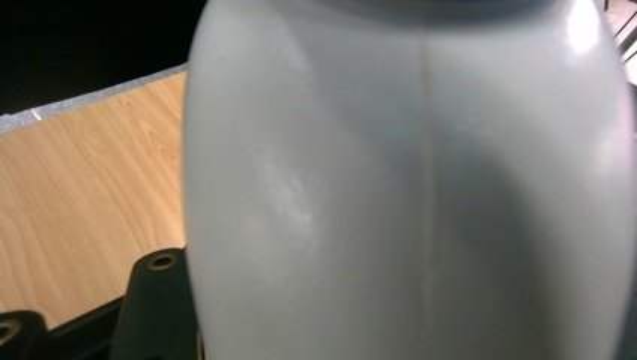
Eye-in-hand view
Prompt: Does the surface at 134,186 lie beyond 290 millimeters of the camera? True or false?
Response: True.

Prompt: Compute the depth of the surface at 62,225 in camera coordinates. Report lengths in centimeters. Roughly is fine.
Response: 34 centimeters.

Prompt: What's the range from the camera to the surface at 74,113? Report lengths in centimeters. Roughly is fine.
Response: 44 centimeters.

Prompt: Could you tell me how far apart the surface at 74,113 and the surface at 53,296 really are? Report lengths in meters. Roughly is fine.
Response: 0.27 meters.

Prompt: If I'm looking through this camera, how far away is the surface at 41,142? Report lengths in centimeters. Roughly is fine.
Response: 41 centimeters.

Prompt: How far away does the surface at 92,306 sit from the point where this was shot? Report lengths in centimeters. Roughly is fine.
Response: 29 centimeters.

